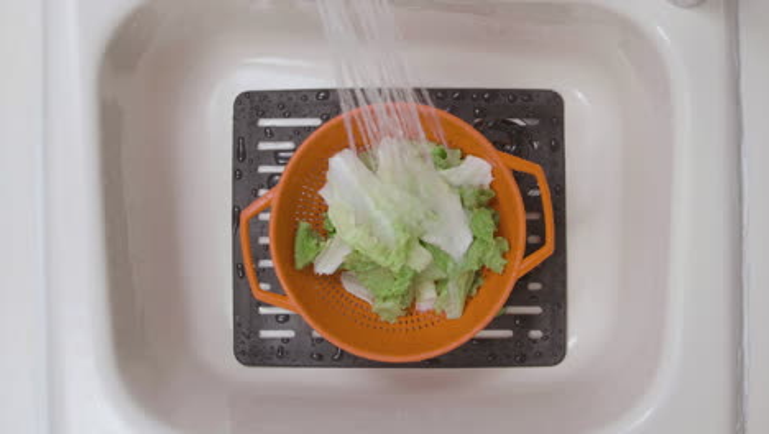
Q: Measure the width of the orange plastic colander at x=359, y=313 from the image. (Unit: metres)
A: 0.274 m.
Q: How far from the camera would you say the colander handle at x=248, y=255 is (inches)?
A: 31.0 in.
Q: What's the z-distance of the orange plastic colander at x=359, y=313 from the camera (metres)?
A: 0.836 m.
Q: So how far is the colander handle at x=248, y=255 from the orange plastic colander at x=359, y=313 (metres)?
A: 0.119 m.
